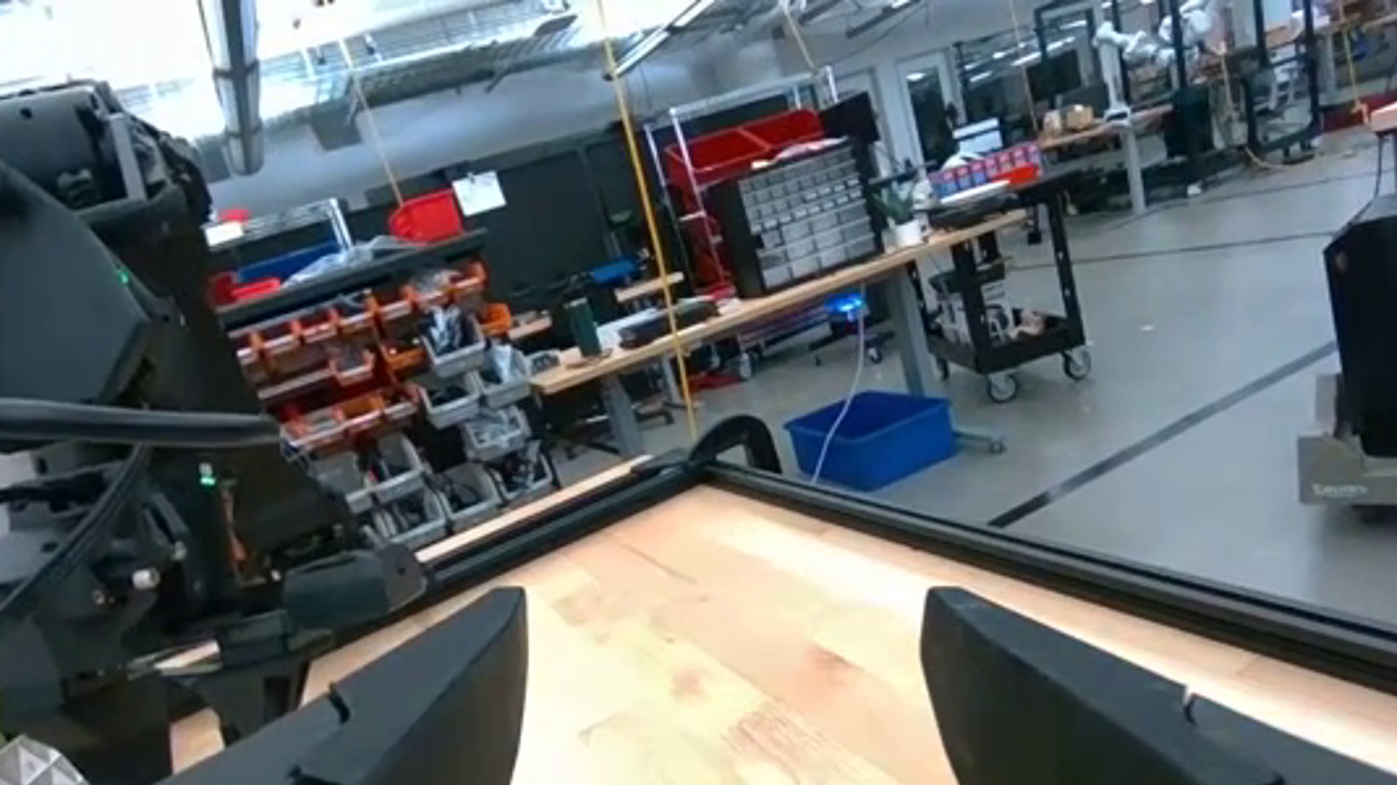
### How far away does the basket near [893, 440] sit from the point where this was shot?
Close to 286.9cm.

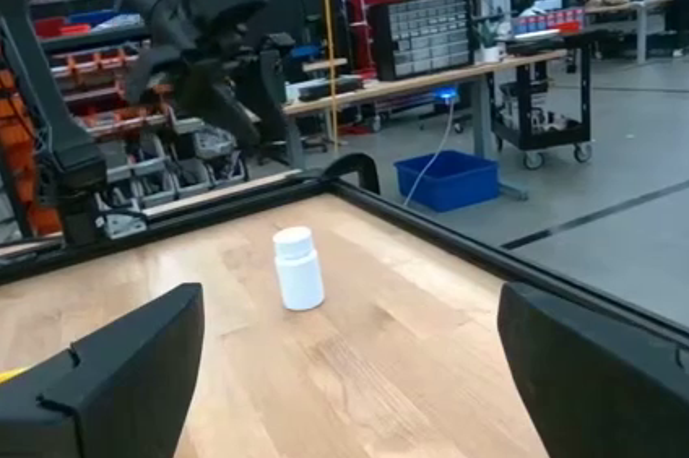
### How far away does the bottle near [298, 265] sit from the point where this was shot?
Close to 47.3cm.

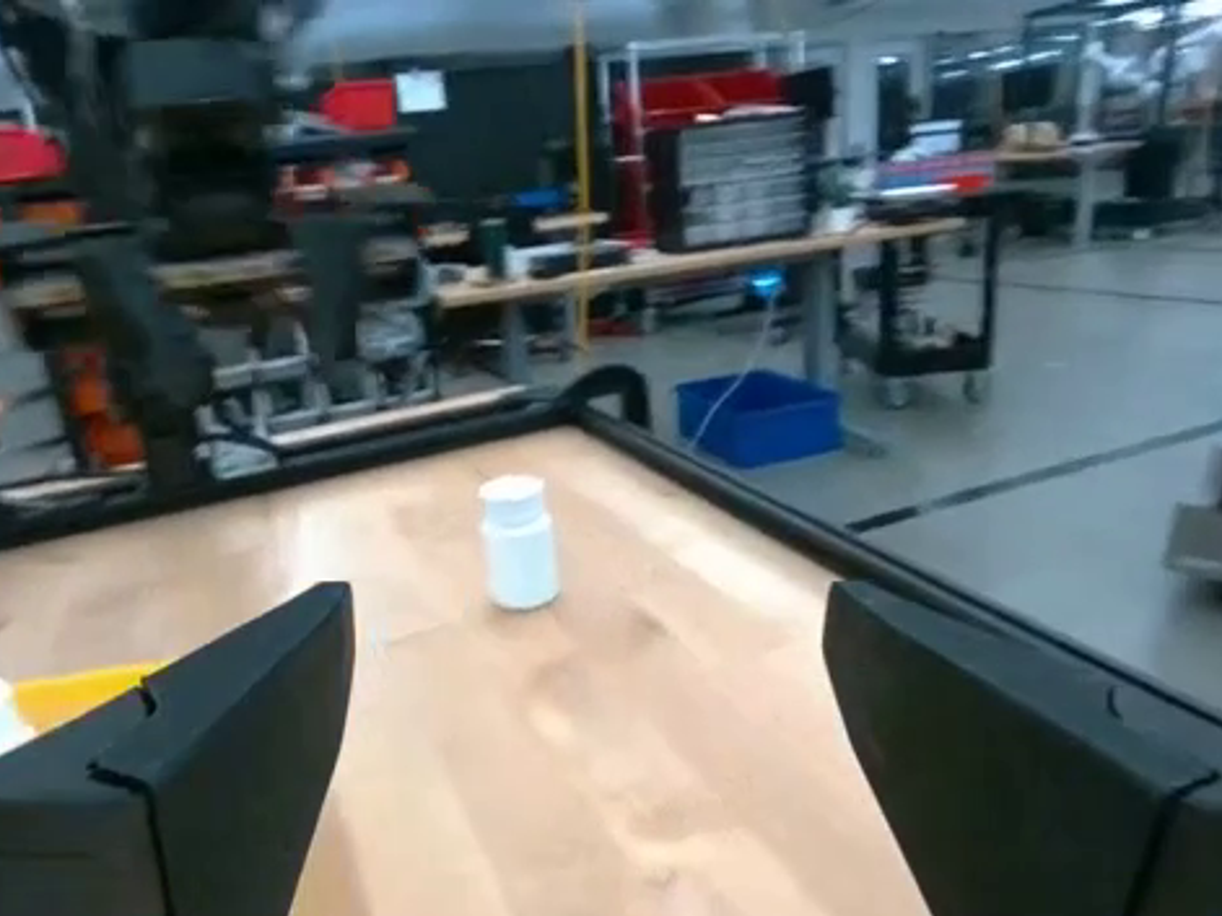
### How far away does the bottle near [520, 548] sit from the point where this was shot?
Close to 47.5cm.

